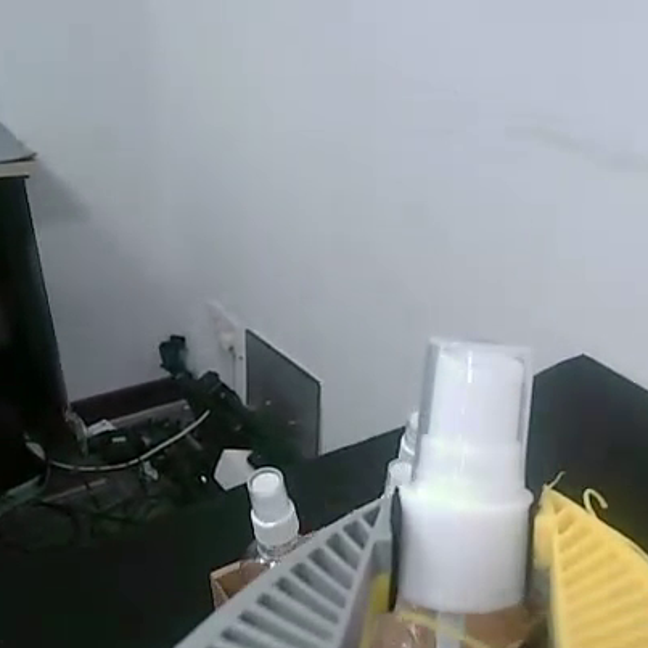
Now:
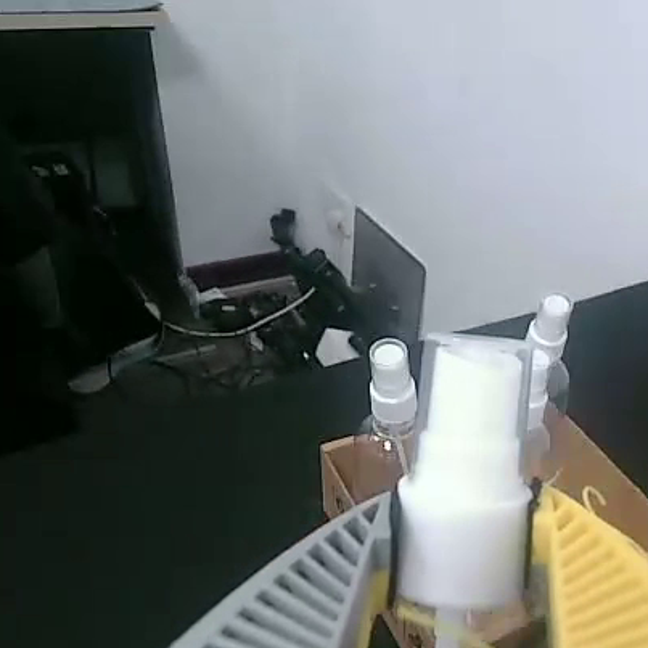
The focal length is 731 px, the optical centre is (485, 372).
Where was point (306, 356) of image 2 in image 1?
[204, 479]
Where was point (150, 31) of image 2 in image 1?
[24, 179]
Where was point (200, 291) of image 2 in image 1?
[87, 425]
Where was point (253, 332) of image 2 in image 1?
[146, 461]
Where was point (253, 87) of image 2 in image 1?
[134, 220]
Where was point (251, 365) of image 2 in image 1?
[146, 496]
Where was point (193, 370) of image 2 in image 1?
[83, 507]
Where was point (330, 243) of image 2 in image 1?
[222, 365]
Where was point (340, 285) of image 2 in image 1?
[235, 405]
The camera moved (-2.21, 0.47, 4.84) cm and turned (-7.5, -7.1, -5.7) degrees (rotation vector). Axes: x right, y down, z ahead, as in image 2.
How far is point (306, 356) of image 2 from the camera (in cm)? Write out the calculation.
Match in image 1: (204, 479)
Lens distortion: small
Without the rotation = (204, 479) rotated by (7.5, 7.1, 5.7) degrees = (301, 358)
Shift in x = 301 - 306 = -5 px, too small to triangulate
Estimated depth ≈ 175.7 cm
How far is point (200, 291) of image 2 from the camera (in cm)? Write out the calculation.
Match in image 1: (87, 425)
Lens distortion: small
Without the rotation = (87, 425) rotated by (7.5, 7.1, 5.7) degrees = (198, 296)
Shift in y = 296 - 291 = 5 px, too small to triangulate
Estimated depth ≈ 186.0 cm
